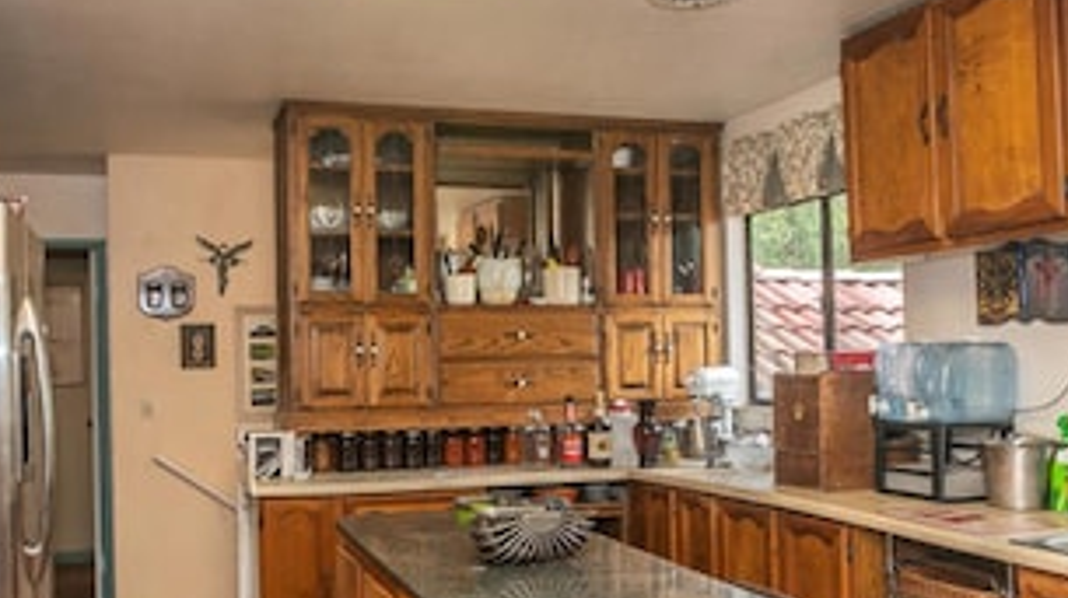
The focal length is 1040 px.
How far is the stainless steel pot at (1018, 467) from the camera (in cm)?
297.5
